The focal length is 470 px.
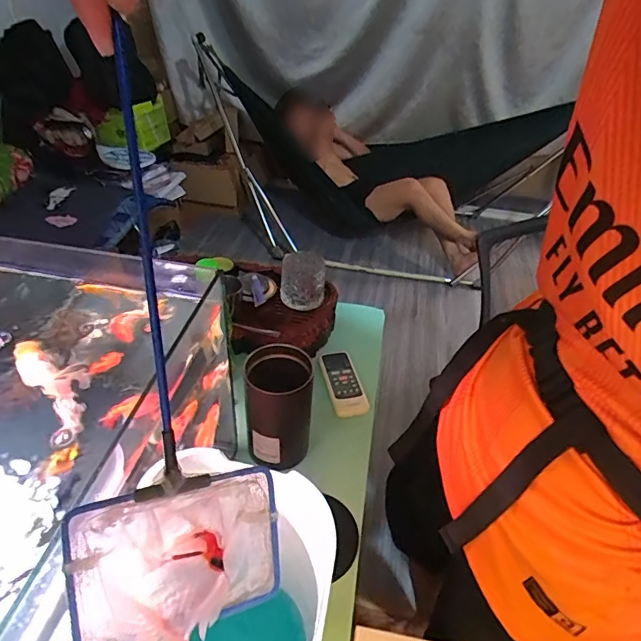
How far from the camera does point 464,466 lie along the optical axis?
45.1cm

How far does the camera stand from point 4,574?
0.28m

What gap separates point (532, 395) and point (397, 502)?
0.40 meters

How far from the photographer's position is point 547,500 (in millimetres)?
355

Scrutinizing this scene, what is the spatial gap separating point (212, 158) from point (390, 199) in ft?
3.81

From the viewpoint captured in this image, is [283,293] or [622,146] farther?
[283,293]

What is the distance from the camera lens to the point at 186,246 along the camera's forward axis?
2.51m

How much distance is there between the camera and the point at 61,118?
6.967 feet

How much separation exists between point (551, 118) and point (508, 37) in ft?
1.56

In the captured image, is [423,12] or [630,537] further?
[423,12]

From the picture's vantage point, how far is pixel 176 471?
227 millimetres

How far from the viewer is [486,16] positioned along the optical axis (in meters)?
2.35

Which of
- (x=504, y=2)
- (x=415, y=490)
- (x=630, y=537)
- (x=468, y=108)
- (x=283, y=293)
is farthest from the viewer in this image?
(x=468, y=108)

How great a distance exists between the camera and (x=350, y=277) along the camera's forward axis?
2.35 metres

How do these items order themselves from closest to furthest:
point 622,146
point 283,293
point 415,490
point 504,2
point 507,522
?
1. point 622,146
2. point 507,522
3. point 415,490
4. point 283,293
5. point 504,2

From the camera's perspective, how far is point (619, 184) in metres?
0.26

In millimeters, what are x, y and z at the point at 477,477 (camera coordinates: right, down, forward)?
(142, 142, 424)

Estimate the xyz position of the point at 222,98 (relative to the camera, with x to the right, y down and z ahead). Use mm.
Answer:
(-529, -1194, 2508)

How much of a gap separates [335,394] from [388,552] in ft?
2.50

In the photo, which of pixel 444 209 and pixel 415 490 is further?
pixel 444 209

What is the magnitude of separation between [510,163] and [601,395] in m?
2.49

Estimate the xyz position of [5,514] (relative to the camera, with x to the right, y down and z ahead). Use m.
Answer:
(-0.211, 0.130, 0.312)

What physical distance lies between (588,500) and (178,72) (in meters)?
2.79
